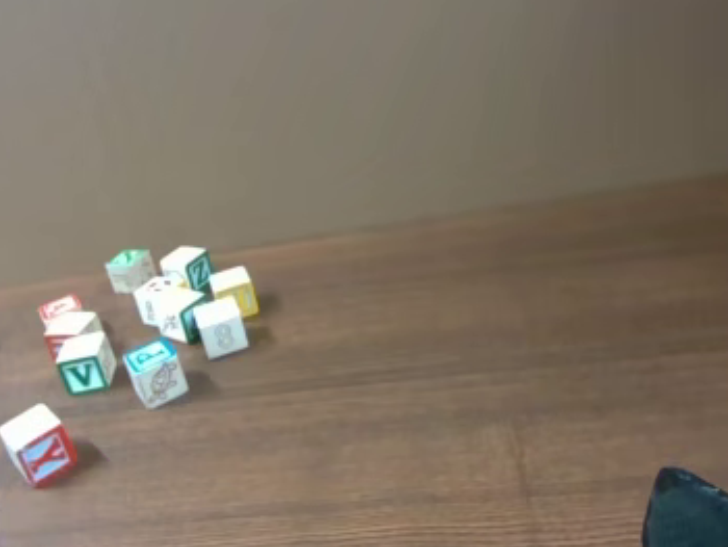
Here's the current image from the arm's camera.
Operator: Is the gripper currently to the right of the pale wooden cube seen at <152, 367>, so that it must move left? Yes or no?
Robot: yes
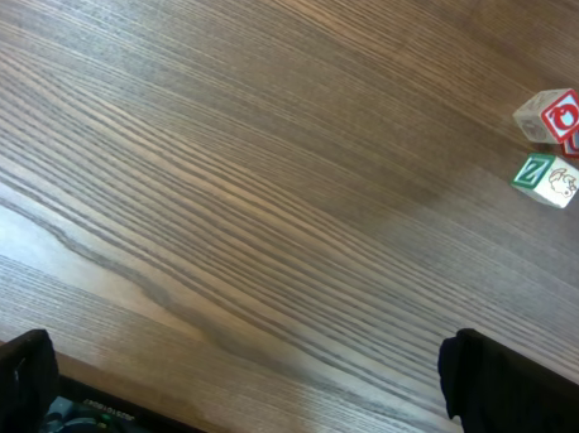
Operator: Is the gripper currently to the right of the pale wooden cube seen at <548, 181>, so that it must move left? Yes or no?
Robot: no
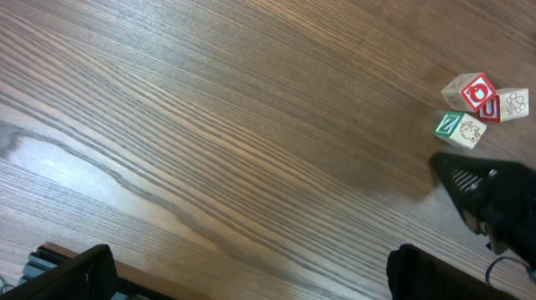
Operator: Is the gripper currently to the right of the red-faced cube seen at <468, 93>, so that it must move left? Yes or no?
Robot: no
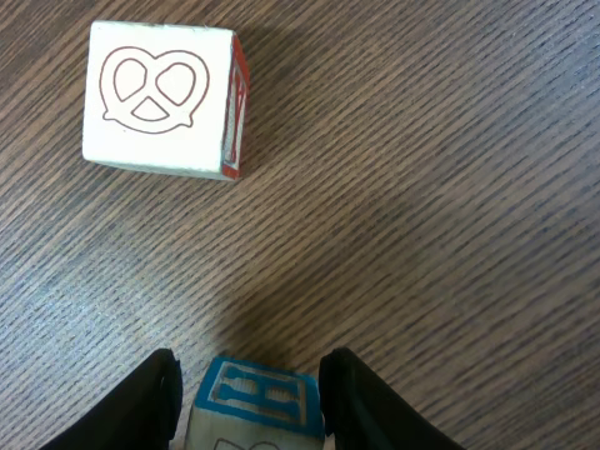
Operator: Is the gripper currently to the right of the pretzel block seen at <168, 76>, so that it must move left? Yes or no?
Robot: yes
